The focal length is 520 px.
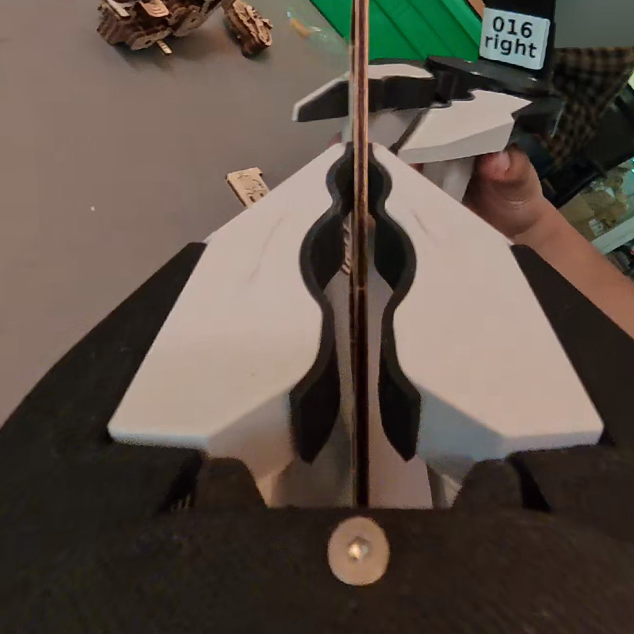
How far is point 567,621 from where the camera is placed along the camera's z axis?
0.168ft

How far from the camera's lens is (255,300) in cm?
8.7

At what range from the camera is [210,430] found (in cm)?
7.1

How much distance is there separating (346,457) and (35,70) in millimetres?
197

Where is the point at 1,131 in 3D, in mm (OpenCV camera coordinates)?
(-107, -65, 179)

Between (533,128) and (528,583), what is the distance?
0.21 meters

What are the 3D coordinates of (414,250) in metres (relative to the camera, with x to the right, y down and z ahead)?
(0.018, -0.013, 0.094)

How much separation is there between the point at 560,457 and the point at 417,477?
19.4cm

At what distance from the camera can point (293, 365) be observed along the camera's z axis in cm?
7.7

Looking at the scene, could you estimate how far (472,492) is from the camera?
0.06 m

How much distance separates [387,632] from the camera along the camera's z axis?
5.2 cm

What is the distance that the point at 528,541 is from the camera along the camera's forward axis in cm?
5.6

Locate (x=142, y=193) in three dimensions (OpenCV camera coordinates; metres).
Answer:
(-0.069, -0.052, 0.211)

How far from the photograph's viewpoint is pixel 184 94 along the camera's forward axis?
0.851ft

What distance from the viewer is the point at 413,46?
0.47 m
